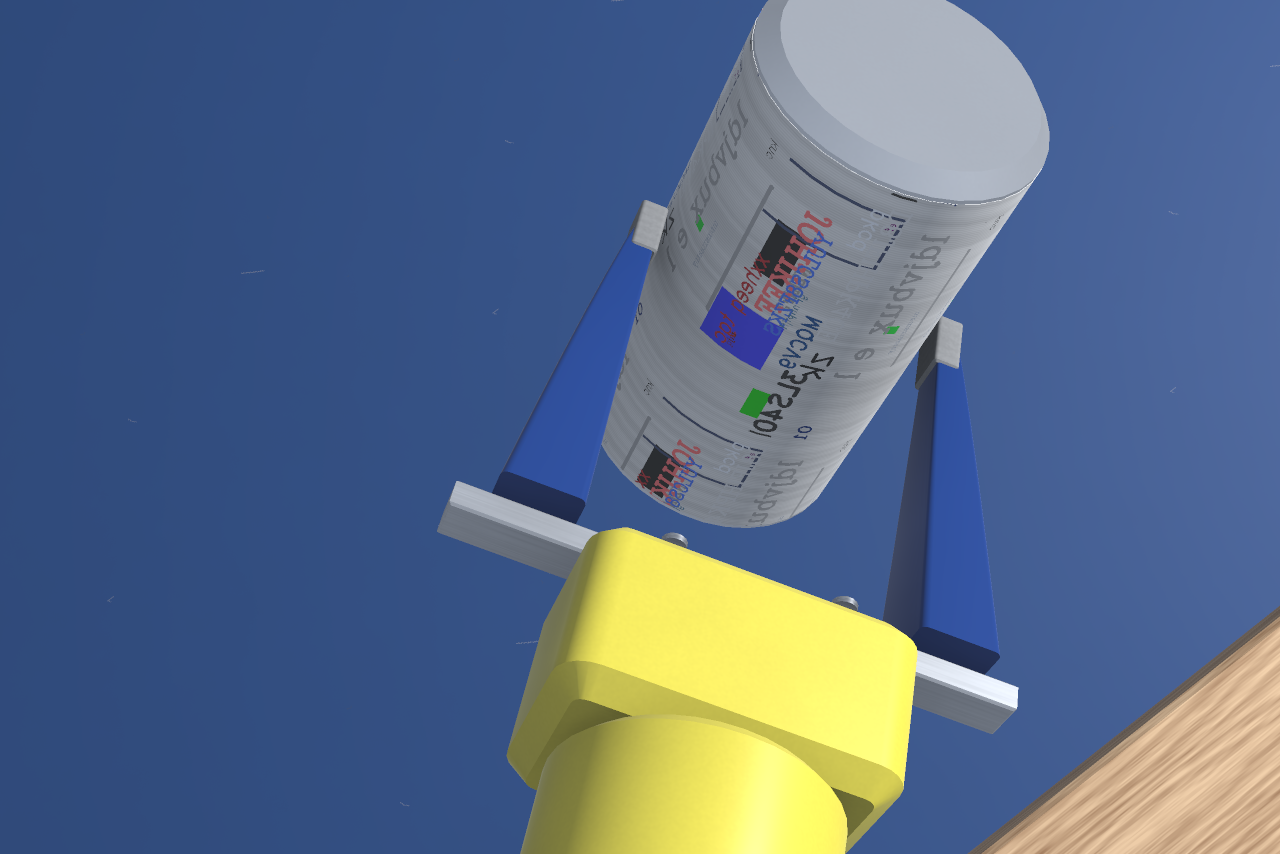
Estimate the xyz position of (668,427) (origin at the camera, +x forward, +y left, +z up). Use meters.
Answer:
(0.412, -0.007, 0.000)

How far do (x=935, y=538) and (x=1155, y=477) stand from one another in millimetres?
969

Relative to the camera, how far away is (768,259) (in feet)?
1.209

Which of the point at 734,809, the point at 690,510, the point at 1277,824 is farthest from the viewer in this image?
the point at 1277,824

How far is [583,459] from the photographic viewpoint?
1.112 feet

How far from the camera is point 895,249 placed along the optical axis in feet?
1.174

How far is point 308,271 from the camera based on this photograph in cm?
134.8

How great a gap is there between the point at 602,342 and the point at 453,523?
5.3 cm

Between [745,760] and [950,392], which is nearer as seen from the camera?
[745,760]

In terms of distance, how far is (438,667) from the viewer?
4.202 ft

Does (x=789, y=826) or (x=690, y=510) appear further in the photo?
(x=690, y=510)

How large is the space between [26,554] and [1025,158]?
110.4cm

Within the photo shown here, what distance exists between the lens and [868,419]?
41.8 centimetres

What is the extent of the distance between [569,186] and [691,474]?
95.2cm

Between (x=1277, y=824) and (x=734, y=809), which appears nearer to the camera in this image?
(x=734, y=809)

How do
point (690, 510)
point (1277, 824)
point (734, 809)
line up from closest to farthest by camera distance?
point (734, 809)
point (690, 510)
point (1277, 824)

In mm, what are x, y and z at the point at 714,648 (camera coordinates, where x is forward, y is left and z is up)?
(309, -13, -38)

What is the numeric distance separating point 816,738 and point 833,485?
99.1cm

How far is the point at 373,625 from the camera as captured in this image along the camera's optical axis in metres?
1.290

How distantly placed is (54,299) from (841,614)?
1146mm

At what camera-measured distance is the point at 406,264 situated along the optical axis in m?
1.344

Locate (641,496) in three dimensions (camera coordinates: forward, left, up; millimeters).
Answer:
(1297, -1, -50)

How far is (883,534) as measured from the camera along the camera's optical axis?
1.280 meters
